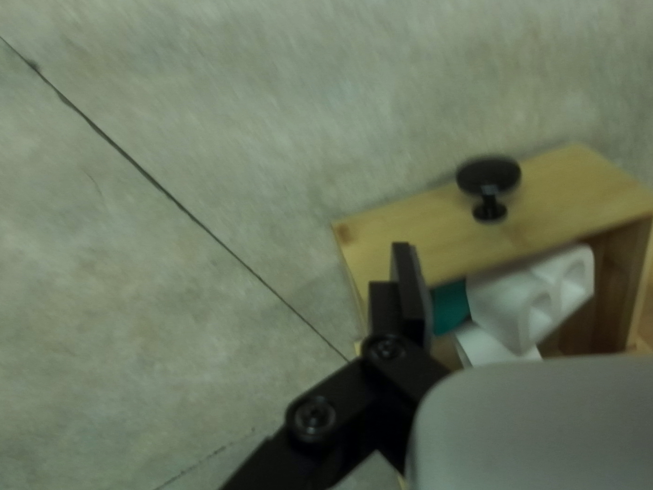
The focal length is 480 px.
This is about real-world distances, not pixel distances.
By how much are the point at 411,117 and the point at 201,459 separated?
12.11 inches

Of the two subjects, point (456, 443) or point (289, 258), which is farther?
point (289, 258)

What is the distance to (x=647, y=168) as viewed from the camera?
1.020 ft

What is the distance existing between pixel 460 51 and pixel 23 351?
11.56 inches

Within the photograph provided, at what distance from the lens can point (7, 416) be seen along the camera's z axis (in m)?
0.317

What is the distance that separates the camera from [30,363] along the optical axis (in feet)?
0.970

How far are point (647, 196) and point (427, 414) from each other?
214 mm

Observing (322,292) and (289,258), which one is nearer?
(289,258)

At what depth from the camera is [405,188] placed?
0.917 feet

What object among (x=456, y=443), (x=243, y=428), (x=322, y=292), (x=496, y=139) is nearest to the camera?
(x=456, y=443)

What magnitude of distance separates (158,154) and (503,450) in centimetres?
21.3

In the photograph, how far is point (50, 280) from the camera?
0.871 feet

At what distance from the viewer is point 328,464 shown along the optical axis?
0.095 meters

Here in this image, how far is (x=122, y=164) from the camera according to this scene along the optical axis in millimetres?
236

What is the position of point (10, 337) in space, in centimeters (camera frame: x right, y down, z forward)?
(-17.7, 5.2, 28.2)

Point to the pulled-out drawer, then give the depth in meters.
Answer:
(577,190), 0.243 meters

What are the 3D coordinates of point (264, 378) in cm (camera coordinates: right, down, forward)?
(-4.4, 9.5, 34.8)

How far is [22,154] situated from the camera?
0.737 feet
